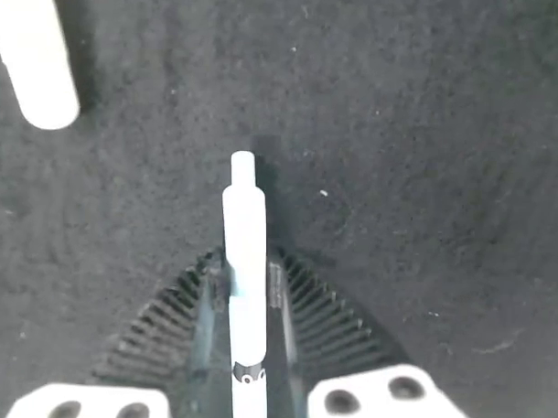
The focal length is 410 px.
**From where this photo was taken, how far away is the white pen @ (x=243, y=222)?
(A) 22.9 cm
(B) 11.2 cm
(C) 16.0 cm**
B

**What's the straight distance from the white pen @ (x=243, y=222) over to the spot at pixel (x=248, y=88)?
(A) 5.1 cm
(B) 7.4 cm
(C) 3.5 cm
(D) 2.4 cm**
C

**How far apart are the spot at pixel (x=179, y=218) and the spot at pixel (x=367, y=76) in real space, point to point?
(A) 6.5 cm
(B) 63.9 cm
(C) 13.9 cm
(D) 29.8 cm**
A

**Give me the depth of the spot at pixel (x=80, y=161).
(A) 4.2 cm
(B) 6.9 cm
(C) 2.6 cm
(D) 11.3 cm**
D

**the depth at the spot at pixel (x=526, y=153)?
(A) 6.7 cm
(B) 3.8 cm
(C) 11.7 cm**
C

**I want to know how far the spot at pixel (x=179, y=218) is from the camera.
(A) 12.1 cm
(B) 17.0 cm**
A

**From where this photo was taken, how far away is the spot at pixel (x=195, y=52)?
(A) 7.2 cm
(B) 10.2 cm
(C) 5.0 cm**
B

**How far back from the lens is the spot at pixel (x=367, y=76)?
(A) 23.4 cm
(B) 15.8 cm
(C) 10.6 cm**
C

